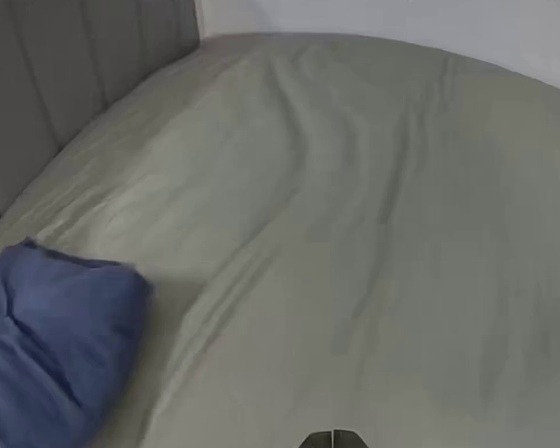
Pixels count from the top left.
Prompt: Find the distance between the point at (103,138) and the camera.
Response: 19 in.

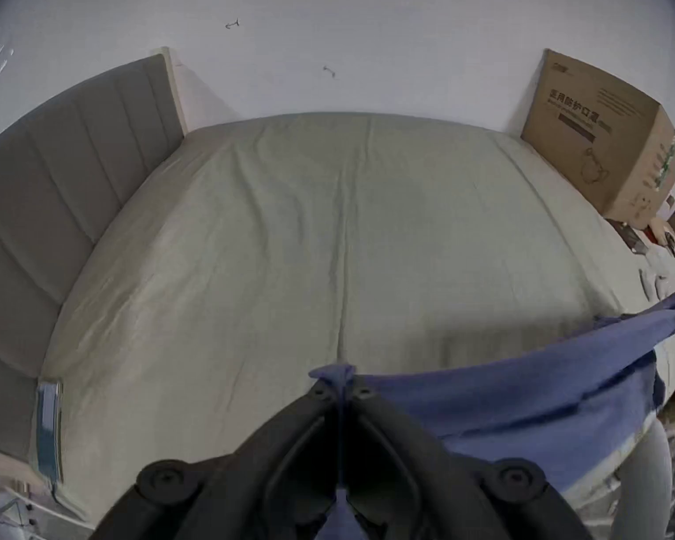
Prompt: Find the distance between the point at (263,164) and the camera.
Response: 21 in.

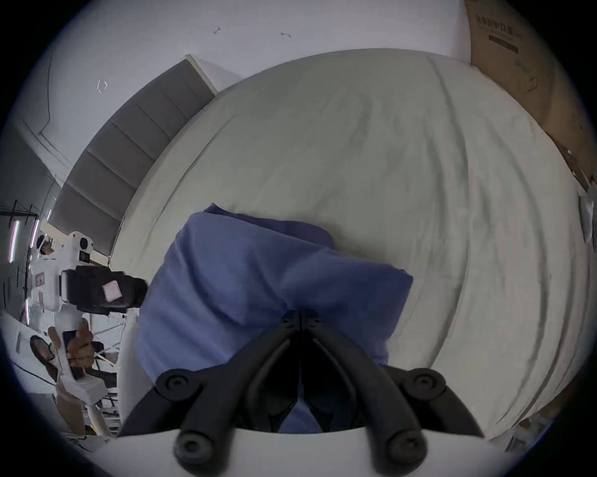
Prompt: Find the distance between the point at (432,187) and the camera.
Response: 5 in.

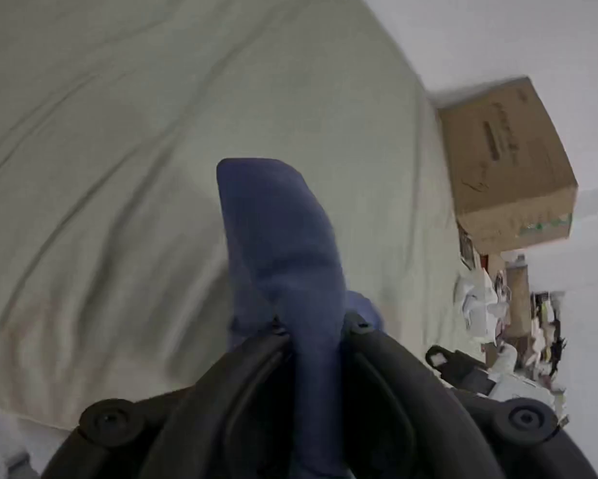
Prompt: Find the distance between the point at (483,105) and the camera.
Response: 37 in.

